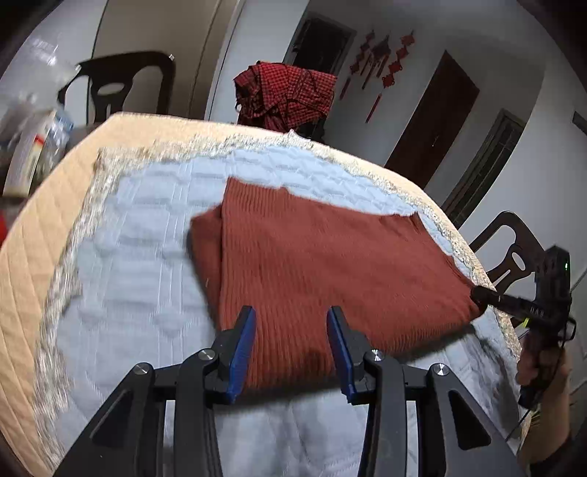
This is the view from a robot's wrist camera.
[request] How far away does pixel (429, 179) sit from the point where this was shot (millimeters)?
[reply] It's about 2486 mm away.
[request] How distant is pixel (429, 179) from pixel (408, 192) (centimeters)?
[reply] It's about 265.4 cm.
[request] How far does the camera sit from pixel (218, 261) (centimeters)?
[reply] It's roughly 15.7 cm from the lens.
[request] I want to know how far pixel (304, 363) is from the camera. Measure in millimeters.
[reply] Approximately 123 mm.
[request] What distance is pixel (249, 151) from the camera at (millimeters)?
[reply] 346 mm from the camera.
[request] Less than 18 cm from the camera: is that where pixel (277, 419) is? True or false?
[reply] true
